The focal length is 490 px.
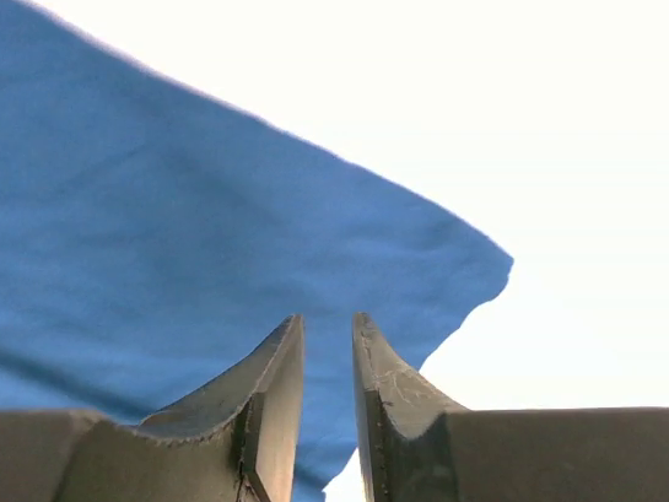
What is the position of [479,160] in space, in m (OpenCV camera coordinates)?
(0.067, -0.042, 0.223)

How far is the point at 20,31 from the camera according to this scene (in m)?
0.192

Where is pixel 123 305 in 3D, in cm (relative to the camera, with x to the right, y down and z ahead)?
(-10.5, 2.7, 24.2)

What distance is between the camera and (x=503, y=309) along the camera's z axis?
25.8 cm

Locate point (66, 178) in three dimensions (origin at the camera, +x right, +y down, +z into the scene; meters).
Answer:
(-0.118, -0.032, 0.216)

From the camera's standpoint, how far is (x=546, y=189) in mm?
230

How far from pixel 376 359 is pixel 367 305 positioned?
0.146 meters

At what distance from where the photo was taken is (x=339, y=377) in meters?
0.270

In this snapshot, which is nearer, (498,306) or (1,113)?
(1,113)

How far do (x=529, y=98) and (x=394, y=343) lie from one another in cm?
13.8

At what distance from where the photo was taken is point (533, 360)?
0.272 m

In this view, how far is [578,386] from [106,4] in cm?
30.7

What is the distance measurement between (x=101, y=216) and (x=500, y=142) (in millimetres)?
185

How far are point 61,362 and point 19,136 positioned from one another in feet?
0.377

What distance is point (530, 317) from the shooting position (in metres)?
0.260

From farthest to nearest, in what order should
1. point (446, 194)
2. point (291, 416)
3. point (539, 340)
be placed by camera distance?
point (539, 340), point (446, 194), point (291, 416)

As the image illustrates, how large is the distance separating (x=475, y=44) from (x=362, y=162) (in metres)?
0.068

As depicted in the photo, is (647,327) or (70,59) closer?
(70,59)

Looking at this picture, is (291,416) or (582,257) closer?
(291,416)

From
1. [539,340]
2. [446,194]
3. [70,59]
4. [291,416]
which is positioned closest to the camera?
[291,416]

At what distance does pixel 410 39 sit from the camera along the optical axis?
20.0 centimetres

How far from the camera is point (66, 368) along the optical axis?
0.252 metres

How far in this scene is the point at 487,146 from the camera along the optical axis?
220 mm
